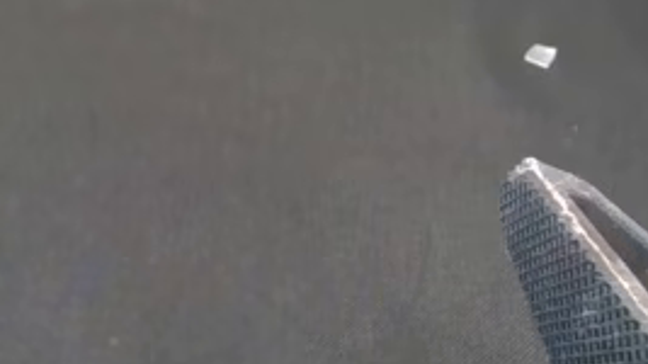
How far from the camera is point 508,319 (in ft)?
1.271

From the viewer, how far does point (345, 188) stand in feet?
1.397

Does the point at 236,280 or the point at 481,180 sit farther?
the point at 481,180

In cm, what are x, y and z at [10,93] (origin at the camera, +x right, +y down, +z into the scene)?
(-18.2, -5.3, 43.7)

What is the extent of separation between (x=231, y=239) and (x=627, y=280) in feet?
0.984

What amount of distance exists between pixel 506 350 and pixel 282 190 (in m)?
0.131

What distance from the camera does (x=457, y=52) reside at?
509 mm

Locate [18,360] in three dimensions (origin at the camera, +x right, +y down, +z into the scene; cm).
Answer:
(-13.6, 8.0, 33.1)

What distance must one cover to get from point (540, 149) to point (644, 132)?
60 mm

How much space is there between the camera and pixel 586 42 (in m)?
0.529

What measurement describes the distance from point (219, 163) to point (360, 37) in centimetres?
13.8

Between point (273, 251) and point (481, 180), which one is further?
point (481, 180)

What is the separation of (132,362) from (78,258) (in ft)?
0.209

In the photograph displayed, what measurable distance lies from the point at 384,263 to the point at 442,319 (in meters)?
0.038

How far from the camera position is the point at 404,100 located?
1.557ft

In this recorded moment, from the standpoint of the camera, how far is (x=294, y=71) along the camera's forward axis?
47.9cm

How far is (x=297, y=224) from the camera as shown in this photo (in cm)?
40.5

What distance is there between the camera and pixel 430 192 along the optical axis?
0.432m

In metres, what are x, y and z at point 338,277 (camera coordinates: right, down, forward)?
(0.005, 0.046, 0.388)

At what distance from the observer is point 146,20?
49.5 centimetres
